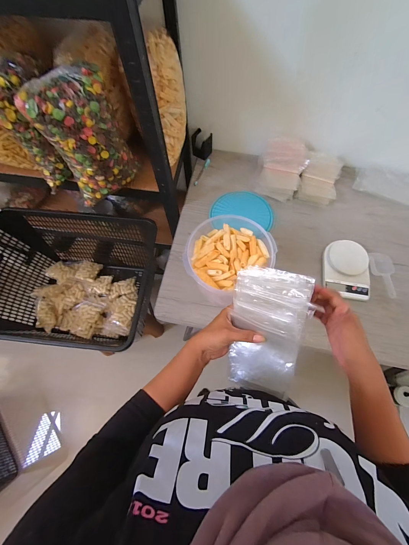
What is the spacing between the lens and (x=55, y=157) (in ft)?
2.32

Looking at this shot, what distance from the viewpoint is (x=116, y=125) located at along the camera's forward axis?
61.5 centimetres

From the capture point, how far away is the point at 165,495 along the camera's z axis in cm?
19.6

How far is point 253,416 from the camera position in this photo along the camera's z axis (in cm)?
28.2

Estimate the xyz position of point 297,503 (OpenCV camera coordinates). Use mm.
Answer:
(73, 181, 189)

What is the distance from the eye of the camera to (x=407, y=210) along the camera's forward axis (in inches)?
33.68

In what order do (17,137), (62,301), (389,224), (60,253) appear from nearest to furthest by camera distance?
(17,137)
(389,224)
(62,301)
(60,253)

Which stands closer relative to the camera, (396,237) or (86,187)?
(86,187)

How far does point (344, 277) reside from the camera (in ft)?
2.33

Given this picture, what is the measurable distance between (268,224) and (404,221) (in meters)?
0.48

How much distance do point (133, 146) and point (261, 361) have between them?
0.77 meters

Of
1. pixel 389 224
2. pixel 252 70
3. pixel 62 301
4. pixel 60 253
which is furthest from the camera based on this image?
pixel 60 253

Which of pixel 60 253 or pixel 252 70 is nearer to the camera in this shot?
pixel 252 70

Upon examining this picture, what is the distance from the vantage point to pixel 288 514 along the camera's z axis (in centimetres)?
18.2

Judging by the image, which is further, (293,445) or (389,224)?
(389,224)

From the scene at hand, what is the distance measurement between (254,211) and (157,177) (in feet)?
1.10

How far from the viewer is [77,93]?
50.7cm

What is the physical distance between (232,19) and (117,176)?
53.0 centimetres

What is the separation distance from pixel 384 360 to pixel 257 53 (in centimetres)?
93.8

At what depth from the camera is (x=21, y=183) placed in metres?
1.11

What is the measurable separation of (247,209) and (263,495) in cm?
74.6

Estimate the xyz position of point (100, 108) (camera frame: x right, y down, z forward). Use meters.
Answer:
(-0.234, -0.370, 0.544)

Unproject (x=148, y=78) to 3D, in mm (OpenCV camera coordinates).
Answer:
(-111, -384, 478)
